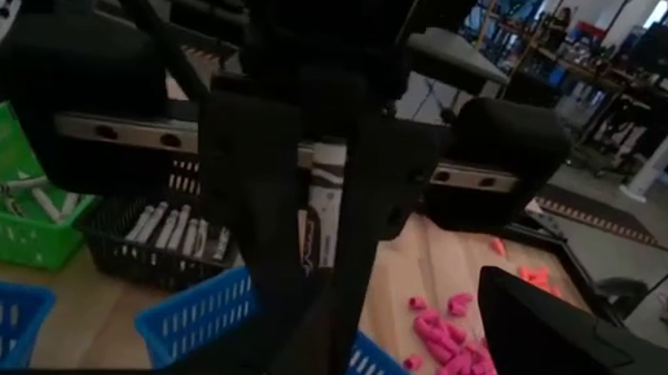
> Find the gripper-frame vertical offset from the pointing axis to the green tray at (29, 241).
2.6 inches down.
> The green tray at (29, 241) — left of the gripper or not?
Yes.
